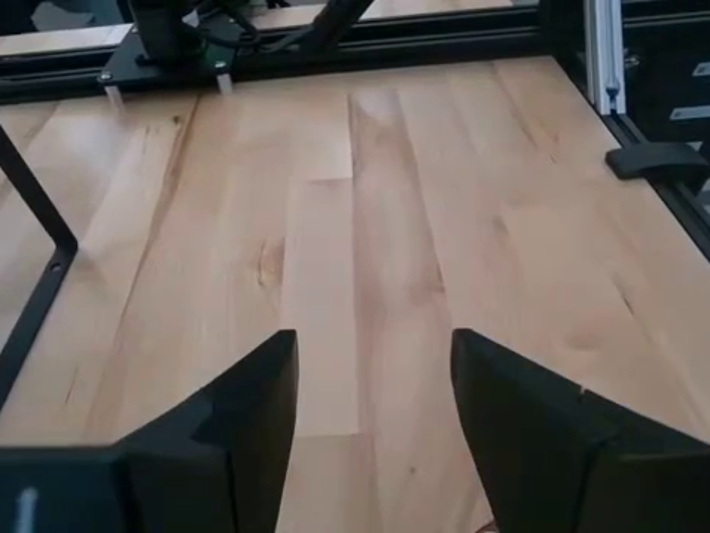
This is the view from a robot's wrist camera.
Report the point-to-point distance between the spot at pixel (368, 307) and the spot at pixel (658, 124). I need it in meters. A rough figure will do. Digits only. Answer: 0.42
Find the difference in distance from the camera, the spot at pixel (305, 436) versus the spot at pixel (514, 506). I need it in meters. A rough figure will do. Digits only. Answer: 0.14
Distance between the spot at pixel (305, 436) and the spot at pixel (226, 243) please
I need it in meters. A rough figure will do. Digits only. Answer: 0.14
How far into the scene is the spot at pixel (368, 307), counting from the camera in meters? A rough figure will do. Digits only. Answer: 0.27
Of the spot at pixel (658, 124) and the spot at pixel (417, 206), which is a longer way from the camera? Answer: spot at pixel (658, 124)
